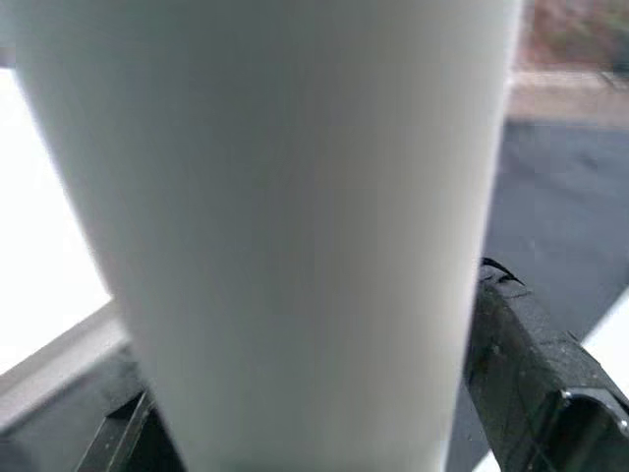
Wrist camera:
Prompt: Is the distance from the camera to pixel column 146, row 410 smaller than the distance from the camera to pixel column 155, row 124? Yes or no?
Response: No

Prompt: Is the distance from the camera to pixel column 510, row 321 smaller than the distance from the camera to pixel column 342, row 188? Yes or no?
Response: No

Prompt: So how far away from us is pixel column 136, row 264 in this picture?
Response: Relative to the camera, pixel column 136, row 264 sits at a depth of 5.0 cm.

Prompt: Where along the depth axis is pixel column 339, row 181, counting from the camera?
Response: The range from the camera to pixel column 339, row 181 is 4.2 cm.

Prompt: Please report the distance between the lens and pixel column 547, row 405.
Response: The camera is separated from pixel column 547, row 405 by 5.8 cm.

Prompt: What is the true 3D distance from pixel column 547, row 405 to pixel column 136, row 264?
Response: distance from pixel column 547, row 405 to pixel column 136, row 264 is roughly 6.1 cm

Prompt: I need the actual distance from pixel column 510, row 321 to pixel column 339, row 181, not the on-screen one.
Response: The vector from pixel column 510, row 321 to pixel column 339, row 181 has a length of 4.5 cm.

